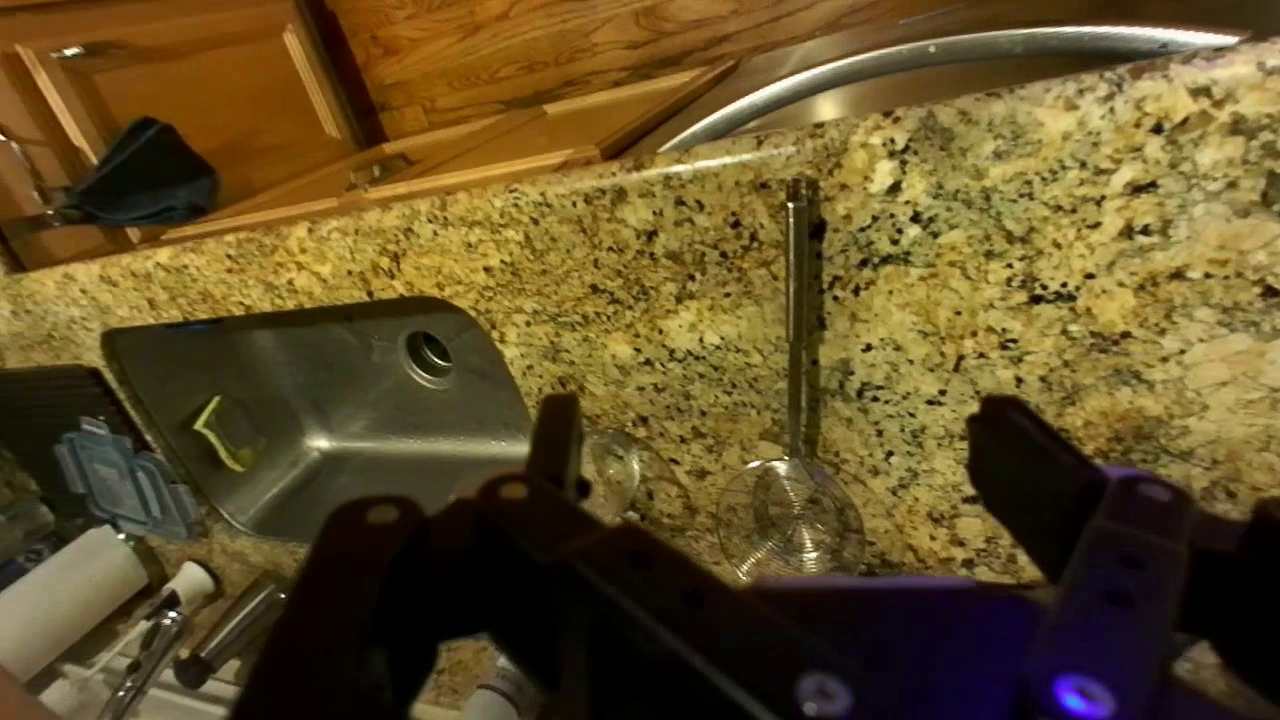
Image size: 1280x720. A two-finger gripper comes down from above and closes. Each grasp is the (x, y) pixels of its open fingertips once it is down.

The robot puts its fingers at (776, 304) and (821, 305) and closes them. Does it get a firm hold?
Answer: Yes

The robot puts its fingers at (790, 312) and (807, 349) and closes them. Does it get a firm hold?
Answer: No

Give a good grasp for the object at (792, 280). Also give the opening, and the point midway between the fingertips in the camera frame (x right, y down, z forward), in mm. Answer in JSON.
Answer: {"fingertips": [[777, 329], [821, 332]], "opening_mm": 36, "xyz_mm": [129, -26, 611]}

